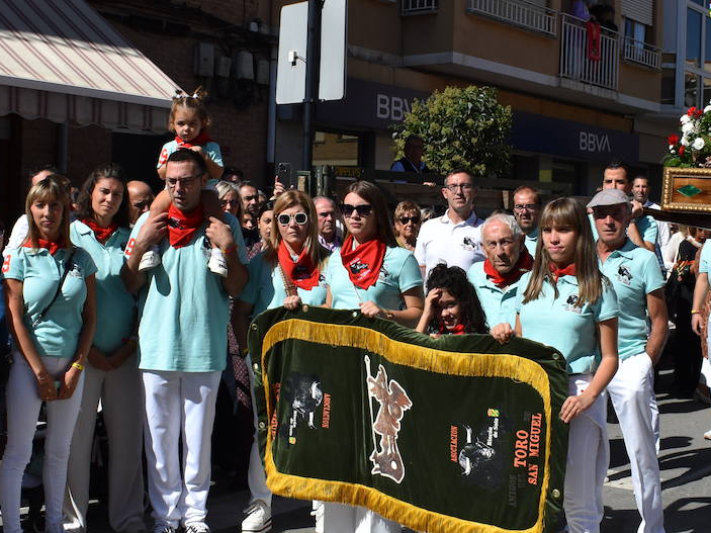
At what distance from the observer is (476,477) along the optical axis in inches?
200

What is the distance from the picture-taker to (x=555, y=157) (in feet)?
71.2

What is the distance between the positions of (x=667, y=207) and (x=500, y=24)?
391 inches

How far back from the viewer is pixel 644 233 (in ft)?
30.8

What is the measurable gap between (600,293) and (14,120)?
30.1ft

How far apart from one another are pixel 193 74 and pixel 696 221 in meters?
7.36

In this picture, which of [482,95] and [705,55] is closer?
[482,95]

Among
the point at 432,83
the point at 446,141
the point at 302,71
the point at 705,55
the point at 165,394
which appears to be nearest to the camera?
the point at 165,394

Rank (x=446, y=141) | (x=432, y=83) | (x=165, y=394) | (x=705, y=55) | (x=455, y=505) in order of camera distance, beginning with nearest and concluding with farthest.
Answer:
(x=455, y=505), (x=165, y=394), (x=446, y=141), (x=432, y=83), (x=705, y=55)

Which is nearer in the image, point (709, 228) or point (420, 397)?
point (420, 397)

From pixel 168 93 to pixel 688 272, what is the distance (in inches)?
234

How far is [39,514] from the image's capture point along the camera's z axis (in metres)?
6.20

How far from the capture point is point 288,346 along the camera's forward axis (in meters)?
6.02

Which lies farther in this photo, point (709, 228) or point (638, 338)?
point (709, 228)

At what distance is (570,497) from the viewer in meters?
4.97

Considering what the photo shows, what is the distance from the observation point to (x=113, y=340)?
622 centimetres

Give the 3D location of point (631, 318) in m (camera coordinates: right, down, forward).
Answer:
(1.59, 0.30, 6.20)

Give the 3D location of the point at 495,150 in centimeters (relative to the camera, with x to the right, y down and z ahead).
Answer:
(187, -156, 1440)

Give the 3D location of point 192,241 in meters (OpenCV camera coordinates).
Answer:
(-0.93, -0.14, 6.16)

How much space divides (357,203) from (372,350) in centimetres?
87

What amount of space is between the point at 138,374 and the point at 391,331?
1726mm

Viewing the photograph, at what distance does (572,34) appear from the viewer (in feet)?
68.2

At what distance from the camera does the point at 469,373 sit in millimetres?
5130
